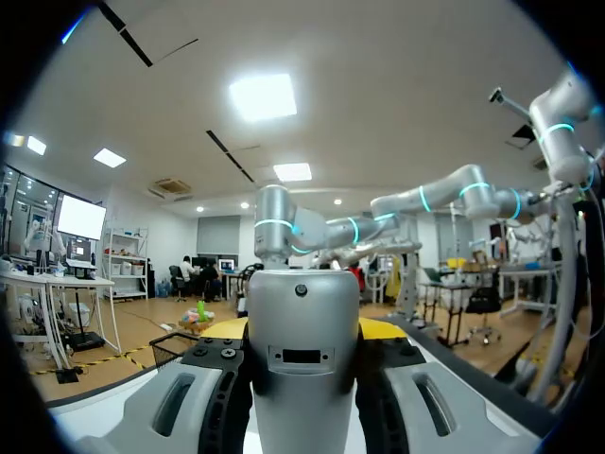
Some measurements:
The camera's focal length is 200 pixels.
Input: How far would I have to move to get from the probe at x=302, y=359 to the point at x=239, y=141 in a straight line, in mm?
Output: ~2873 millimetres
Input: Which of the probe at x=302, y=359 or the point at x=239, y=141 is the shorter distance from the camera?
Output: Going with the probe at x=302, y=359.
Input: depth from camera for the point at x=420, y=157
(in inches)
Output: The depth is 107.4 inches.
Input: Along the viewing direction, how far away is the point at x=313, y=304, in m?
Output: Maybe 0.072 metres.
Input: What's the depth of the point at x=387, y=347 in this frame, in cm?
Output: It's roughly 6.9 centimetres from the lens.
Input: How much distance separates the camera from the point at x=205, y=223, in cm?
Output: It's about 527.3 centimetres away.
